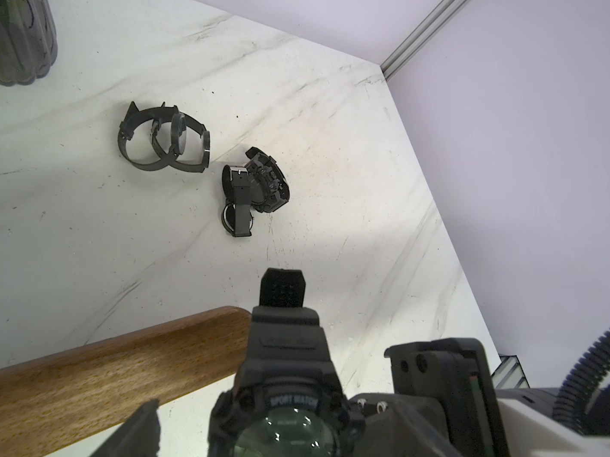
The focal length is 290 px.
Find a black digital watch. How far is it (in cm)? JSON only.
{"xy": [286, 426], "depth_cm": 9.5}
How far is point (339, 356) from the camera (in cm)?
39.1
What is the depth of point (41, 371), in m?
0.163
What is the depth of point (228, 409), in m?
0.097
